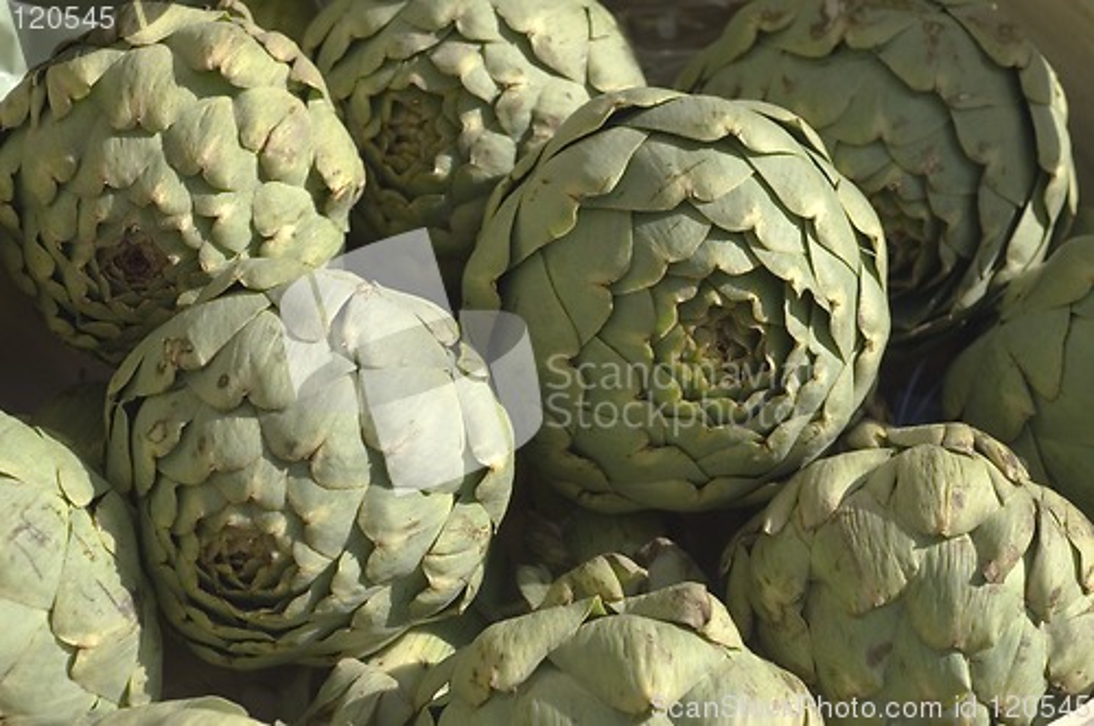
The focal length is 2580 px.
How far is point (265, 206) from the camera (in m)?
0.649
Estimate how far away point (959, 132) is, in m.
0.719
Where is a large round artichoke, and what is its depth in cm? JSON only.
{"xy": [683, 296], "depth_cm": 63.5}
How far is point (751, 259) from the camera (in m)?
0.634
